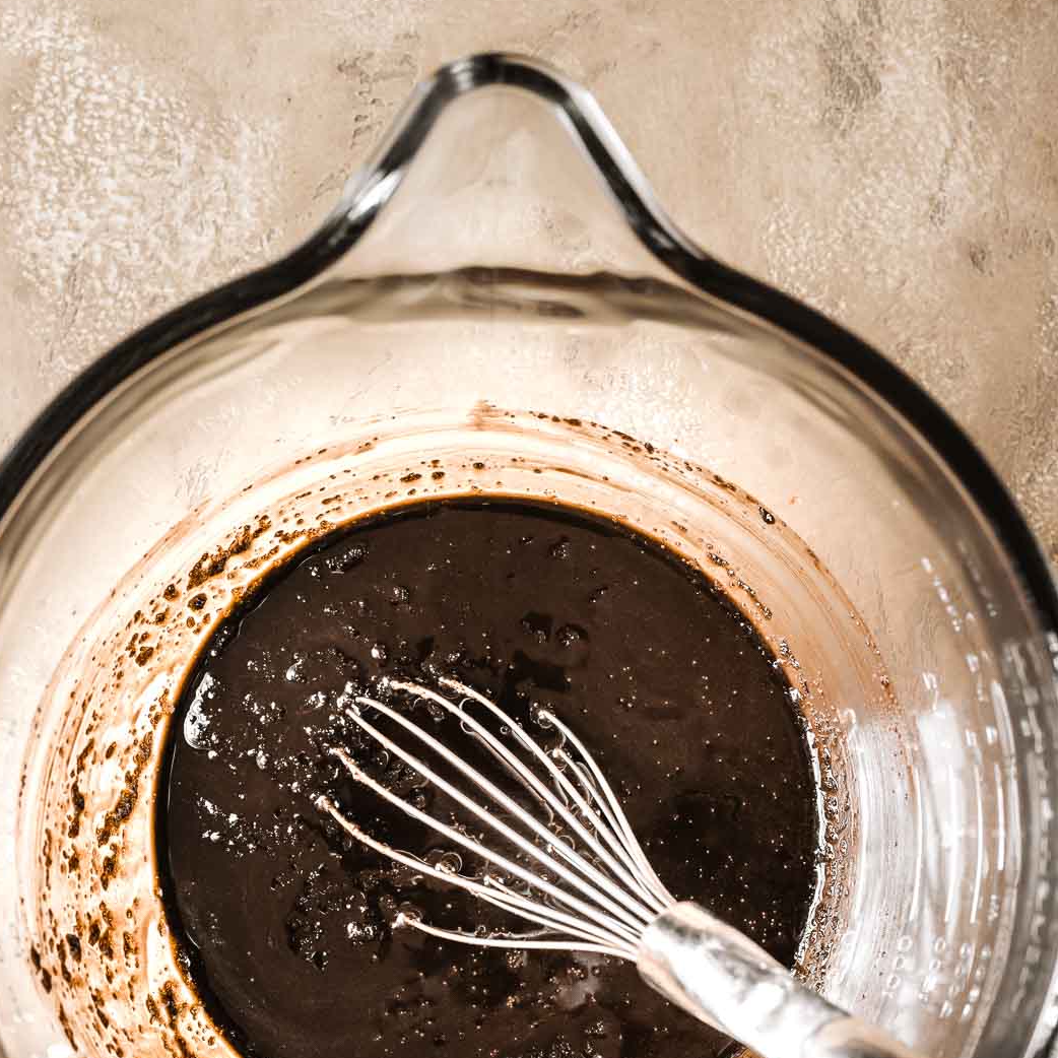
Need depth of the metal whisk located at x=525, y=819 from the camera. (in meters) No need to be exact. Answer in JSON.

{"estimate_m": 0.42}

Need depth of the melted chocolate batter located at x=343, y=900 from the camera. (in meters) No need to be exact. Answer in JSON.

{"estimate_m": 0.44}

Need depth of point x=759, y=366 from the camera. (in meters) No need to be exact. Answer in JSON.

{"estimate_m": 0.39}

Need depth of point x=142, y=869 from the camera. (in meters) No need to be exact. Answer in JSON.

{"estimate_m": 0.45}

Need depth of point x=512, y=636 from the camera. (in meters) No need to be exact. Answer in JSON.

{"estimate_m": 0.44}

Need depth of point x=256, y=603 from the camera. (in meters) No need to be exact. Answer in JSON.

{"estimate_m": 0.45}

